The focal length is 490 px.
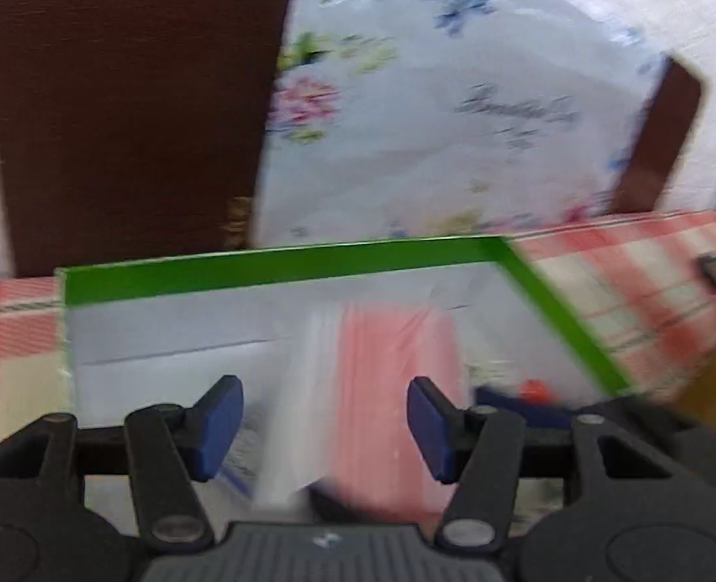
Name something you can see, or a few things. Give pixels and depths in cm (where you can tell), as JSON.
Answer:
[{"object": "bag", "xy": [382, 375]}, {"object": "open green box", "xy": [270, 266], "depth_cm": 24.8}, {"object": "floral sheet", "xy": [435, 111], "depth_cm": 34.8}]

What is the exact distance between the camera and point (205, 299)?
240 millimetres

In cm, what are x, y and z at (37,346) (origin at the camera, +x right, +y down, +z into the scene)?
(-18.0, 3.3, 23.4)

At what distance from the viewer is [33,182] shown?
0.239m

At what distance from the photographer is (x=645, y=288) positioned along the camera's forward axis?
1.556ft

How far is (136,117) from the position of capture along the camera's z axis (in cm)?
24.6

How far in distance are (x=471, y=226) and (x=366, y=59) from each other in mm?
224

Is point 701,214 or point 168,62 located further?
point 701,214

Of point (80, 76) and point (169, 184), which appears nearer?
point (80, 76)

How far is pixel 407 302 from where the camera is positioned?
0.323 metres

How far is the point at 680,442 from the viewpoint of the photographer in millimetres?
146

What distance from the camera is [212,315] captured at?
248mm

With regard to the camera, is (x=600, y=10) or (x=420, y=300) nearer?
(x=420, y=300)

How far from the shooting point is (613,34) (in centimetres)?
39.0

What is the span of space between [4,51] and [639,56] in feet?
1.876

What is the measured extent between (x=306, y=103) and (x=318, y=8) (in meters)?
0.062

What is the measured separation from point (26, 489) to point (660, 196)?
0.861 meters

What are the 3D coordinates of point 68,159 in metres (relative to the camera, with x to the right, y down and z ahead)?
(-0.166, -0.075, 0.242)
